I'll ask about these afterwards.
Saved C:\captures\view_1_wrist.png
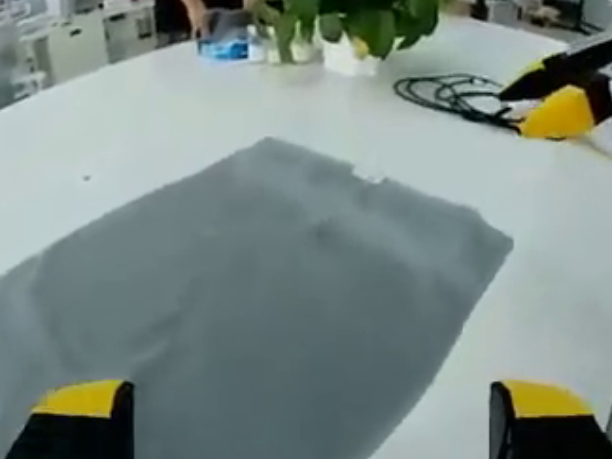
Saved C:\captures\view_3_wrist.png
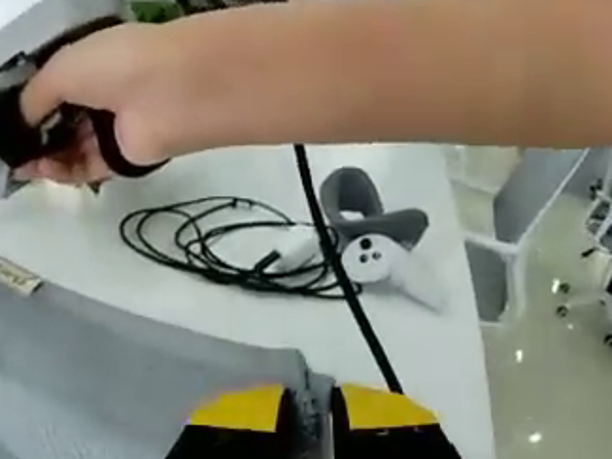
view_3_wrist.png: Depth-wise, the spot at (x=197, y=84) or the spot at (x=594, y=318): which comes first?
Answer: the spot at (x=197, y=84)
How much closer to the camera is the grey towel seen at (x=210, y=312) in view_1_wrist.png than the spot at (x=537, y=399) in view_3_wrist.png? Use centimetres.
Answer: 112.4 centimeters
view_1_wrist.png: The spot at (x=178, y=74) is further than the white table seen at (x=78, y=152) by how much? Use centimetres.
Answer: 27.3 centimeters
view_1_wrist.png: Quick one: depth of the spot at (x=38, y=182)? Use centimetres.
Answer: 46.0 centimeters
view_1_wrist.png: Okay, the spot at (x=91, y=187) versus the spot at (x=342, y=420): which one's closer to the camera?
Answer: the spot at (x=342, y=420)
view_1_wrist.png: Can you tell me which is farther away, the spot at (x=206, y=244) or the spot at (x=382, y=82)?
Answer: the spot at (x=382, y=82)
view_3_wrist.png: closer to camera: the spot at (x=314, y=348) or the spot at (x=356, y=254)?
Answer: the spot at (x=314, y=348)
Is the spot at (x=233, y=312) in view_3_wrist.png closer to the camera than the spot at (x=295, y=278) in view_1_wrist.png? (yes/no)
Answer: no
